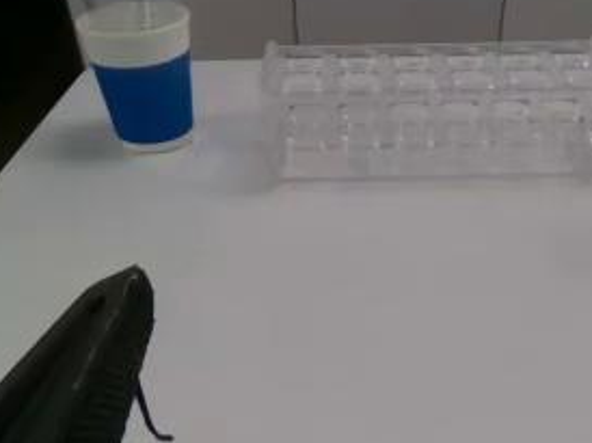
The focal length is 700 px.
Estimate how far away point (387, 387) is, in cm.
33.9
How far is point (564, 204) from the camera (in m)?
0.460
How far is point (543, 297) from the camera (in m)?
0.387
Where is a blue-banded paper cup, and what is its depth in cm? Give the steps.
Location: (132, 33)
Opposite edges: (132, 2), (138, 149)
Span in pixels = sqrt((138 - 132)^2 + (149 - 2)^2) = 147 px
True span: about 10.1 cm
Depth = focal length * true span / span in pixels = 700 * 10.1 / 147 = 48.1 cm
